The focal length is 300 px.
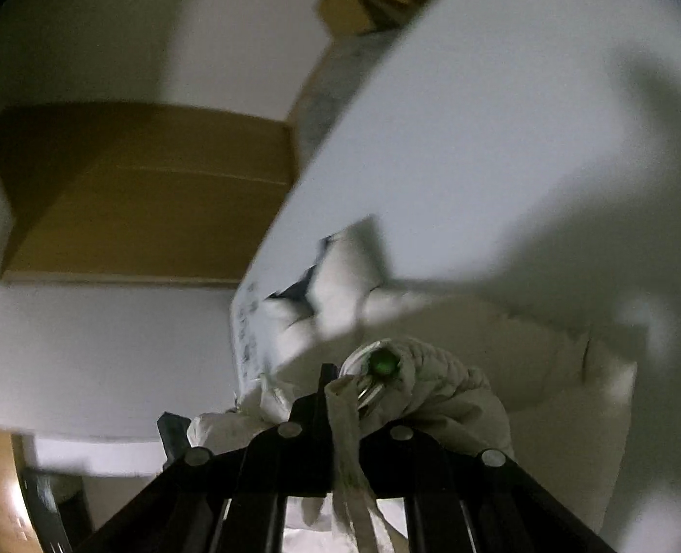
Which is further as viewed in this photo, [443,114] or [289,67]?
[289,67]

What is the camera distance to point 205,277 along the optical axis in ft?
3.45

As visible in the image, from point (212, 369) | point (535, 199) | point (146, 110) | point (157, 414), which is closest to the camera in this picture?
point (535, 199)

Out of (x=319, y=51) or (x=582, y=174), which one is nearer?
(x=582, y=174)

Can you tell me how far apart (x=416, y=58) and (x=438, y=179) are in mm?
129

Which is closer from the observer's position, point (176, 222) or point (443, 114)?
point (443, 114)

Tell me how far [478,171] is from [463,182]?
0.01 m

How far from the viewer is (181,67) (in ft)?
3.78

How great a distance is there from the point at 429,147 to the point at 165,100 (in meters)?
1.81

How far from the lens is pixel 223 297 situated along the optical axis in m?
1.06

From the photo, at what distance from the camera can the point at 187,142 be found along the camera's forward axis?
1.27 m

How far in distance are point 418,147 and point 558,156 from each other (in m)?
0.11

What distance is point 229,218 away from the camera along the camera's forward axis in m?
1.21

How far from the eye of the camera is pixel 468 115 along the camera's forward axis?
167 mm

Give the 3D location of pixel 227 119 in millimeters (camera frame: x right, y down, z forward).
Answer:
(-648, -918, 1477)

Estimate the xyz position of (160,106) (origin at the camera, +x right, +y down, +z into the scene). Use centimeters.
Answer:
(-101.4, -98.5, 127.4)

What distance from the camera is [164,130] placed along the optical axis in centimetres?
122.9

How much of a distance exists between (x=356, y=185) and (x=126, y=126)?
156.0 centimetres

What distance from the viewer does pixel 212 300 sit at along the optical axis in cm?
102.9

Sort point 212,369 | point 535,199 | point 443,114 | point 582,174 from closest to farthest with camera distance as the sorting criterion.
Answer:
point 582,174 < point 535,199 < point 443,114 < point 212,369

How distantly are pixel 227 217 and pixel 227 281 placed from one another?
30.1cm

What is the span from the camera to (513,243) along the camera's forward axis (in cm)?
14.7

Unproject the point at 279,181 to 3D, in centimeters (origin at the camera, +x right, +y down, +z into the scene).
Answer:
(-30.5, -48.4, 145.0)
